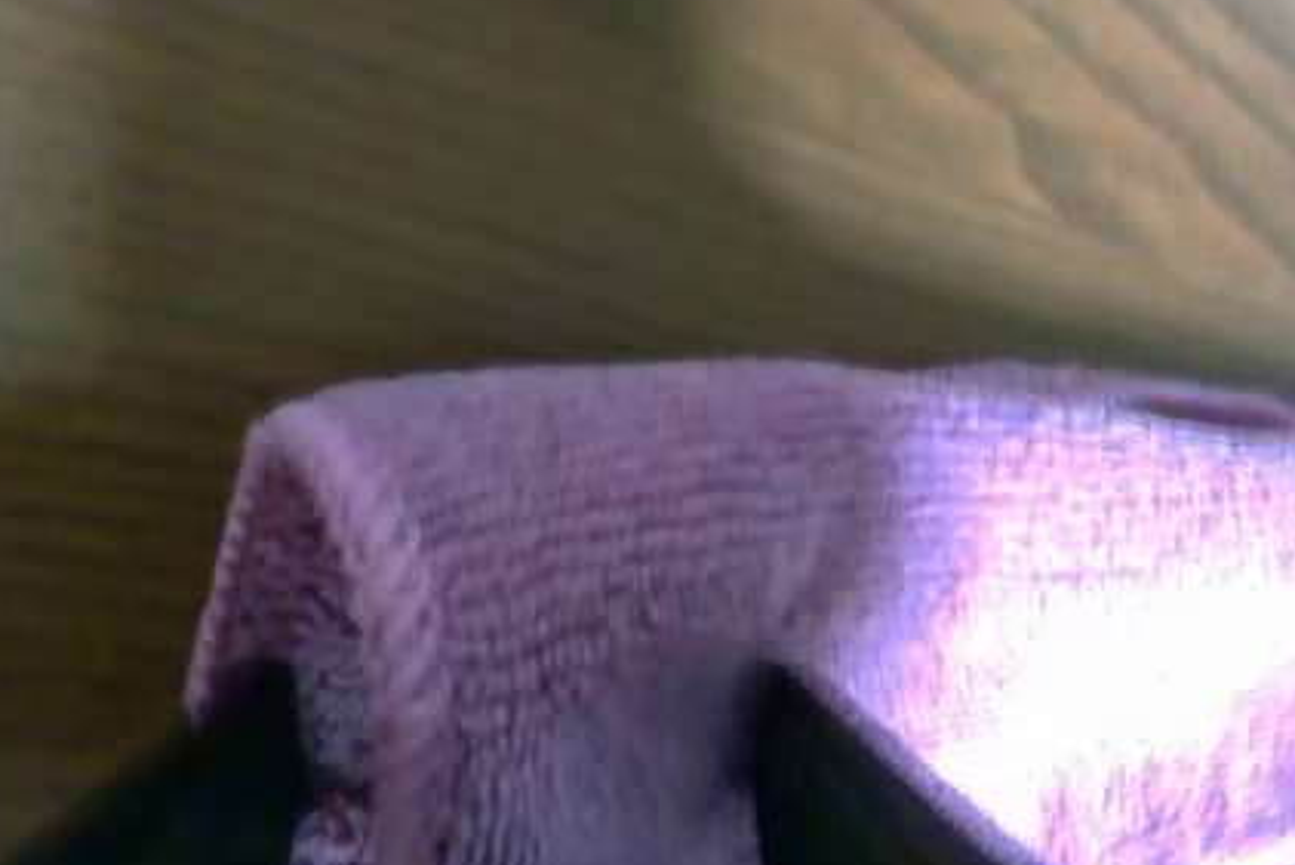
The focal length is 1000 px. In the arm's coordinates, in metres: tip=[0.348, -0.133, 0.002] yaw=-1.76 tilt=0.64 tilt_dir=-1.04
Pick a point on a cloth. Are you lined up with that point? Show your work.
Cloth: pixel (1121, 592)
Spot straight below the gripper: (508, 712)
Offset right in the picture ≈ 0.087 m
Offset up in the picture ≈ 0.001 m
Picture right, in the arm's axes = (cos(yaw), sin(yaw)) = (cos(-1.76), sin(-1.76)) = (-0.188, -0.982)
Picture up, in the arm's axes = (-sin(yaw), cos(yaw)) = (0.982, -0.188)
Move = offset right · picture right + offset up · picture up = 0.087 · (-0.188, -0.982) + 0.001 · (0.982, -0.188) = (-0.015, -0.086) m
New position = tip + move = (0.348, -0.133) + (-0.015, -0.086) = (0.333, -0.219) m
Distance to move = √((-0.015)² + (-0.086)²) = 0.087 m
Lined up (within 0.02 m)? 0.087 ≥ 0.02, so no
